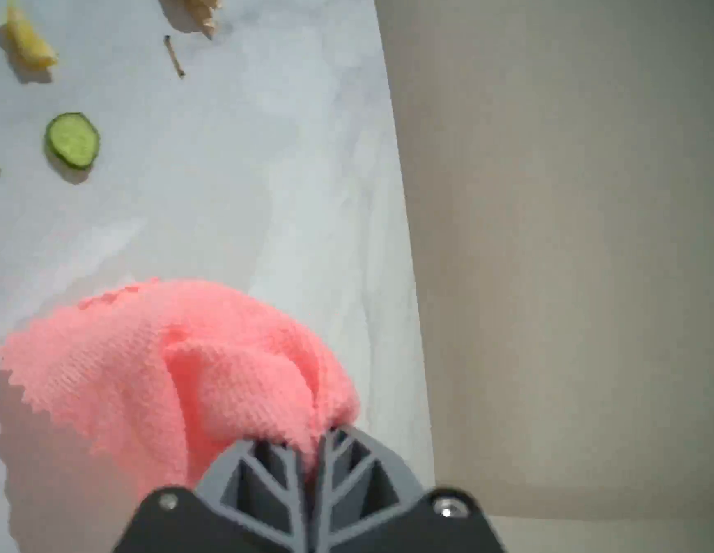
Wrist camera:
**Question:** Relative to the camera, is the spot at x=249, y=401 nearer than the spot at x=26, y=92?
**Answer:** yes

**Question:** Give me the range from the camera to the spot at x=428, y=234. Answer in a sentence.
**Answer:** Looking through the camera, the spot at x=428, y=234 is about 997 millimetres away.

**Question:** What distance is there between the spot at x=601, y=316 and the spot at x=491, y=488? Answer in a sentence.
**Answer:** The actual distance between the spot at x=601, y=316 and the spot at x=491, y=488 is close to 565 millimetres.

